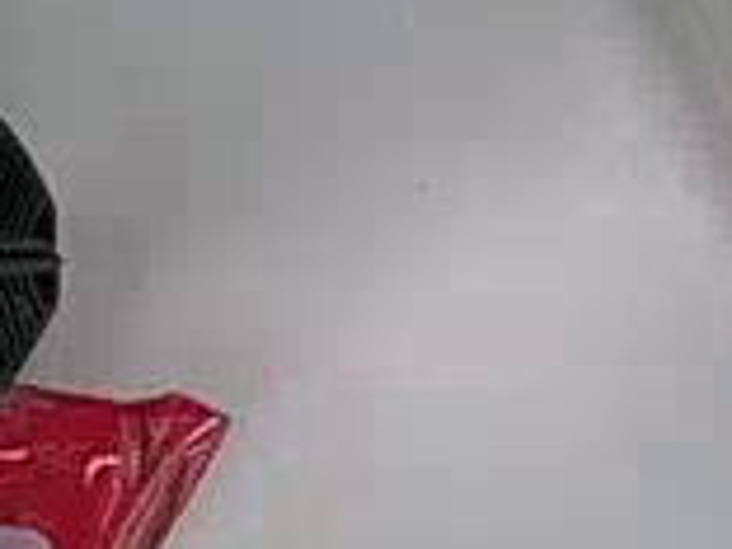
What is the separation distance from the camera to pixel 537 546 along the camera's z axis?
0.309m

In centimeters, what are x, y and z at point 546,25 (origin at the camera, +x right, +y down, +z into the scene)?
(5.1, -7.0, 28.5)

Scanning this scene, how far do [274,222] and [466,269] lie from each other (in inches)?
2.42

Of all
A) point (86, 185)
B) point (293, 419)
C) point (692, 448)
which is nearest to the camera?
point (86, 185)

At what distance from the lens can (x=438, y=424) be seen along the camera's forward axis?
282mm

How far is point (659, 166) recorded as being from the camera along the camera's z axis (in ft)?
1.043

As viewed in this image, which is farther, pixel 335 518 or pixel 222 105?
pixel 335 518

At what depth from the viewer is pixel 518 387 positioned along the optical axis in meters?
0.297

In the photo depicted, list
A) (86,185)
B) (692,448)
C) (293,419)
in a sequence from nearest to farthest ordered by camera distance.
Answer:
(86,185) < (293,419) < (692,448)

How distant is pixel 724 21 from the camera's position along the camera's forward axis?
0.987 ft

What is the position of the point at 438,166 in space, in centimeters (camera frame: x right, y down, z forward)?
(1.9, -2.9, 27.1)

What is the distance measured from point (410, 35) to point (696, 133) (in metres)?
0.116

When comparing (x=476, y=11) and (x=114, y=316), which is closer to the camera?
(x=114, y=316)

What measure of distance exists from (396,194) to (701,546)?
0.595ft

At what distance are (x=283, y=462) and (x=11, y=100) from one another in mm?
109

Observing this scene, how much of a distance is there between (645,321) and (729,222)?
1.92 inches

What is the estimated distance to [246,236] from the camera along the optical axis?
0.242 metres

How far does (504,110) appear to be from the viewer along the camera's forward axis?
0.921 feet

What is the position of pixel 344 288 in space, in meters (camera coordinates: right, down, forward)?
(-0.005, 0.003, 0.259)

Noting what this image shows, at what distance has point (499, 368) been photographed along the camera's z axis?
0.291 metres

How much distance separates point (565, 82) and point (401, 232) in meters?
0.070

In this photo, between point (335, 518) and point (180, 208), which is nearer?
point (180, 208)

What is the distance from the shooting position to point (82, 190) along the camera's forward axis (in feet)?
0.718
